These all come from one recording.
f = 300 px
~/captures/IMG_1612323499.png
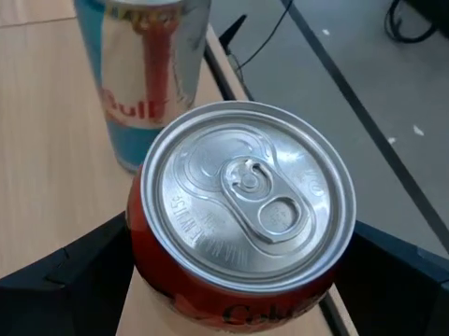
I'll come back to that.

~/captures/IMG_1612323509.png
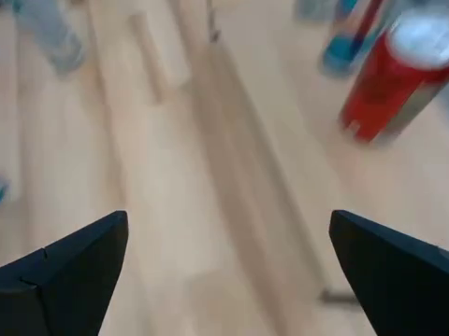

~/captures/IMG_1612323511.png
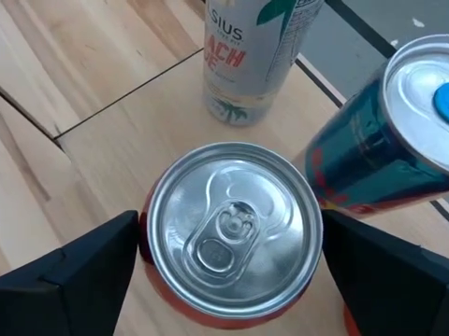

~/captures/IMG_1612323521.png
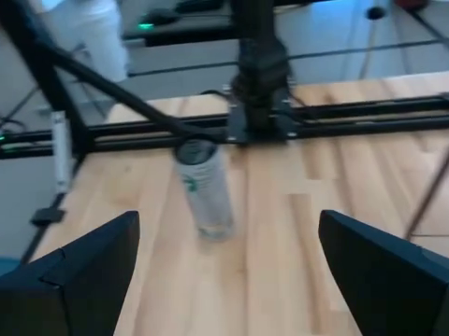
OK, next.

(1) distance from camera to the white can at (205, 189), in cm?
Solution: 35.6
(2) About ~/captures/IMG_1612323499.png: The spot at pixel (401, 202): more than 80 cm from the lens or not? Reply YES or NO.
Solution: YES
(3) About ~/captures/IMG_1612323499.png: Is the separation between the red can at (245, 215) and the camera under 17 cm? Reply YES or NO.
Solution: YES
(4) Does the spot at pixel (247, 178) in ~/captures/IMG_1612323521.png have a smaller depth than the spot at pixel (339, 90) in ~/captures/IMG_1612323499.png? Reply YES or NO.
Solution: YES
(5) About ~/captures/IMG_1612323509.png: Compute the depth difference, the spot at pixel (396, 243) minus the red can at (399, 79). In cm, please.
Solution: -16.7
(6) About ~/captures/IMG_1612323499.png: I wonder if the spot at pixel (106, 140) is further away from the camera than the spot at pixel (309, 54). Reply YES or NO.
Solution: NO
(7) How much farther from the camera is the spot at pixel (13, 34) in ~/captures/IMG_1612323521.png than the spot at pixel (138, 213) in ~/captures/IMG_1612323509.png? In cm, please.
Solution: 7.1
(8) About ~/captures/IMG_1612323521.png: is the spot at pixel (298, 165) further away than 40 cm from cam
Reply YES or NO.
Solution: YES
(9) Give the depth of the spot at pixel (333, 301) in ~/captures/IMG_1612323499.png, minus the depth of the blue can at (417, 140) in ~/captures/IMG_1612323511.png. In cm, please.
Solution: 12.0
